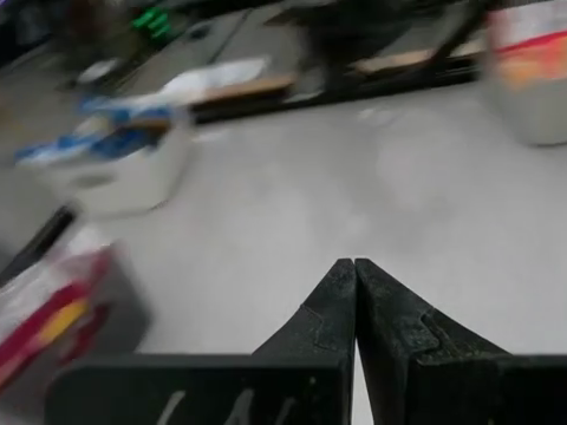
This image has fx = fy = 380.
Looking at this photo, what's the depth of pixel (230, 195)?
=> 496 millimetres
Taking depth into account, what's the distance between pixel (67, 97) and pixel (230, 195)?
=> 4177 millimetres
Which one is less deep in the scene, pixel (171, 182) or pixel (167, 318)?
=> pixel (167, 318)
